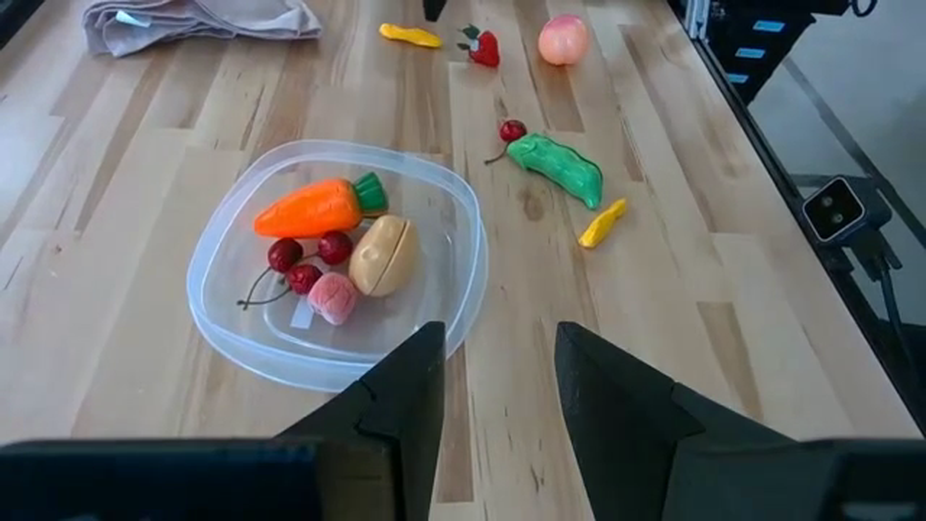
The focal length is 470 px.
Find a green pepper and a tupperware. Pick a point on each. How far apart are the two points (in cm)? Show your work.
Green pepper: pixel (541, 157), depth ≈ 41.2 cm
Tupperware: pixel (313, 355), depth ≈ 29.5 cm
Gap across the image ≈ 22.2 cm
Depth gap = 41.2 - 29.5 = 11.7 cm
Total distance = √(gap across the image² + depth gap²) = √(22.2² + 11.7²) = 25.1 cm
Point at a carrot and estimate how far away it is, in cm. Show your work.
Location: (329, 204)
Edges: (253, 223), (386, 194)
Size in pixels = √((386 - 253)² + (223 - 194)²) = 136 px
Real size ≈ 9.2 cm
Depth = focal length × real size / size in pixels = 470 × 9.2 / 136 = 31.8 cm
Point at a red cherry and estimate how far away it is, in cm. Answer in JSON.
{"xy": [336, 245], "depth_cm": 31.7}
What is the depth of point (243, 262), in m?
0.329
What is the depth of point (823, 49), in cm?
242.5
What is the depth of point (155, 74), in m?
0.433
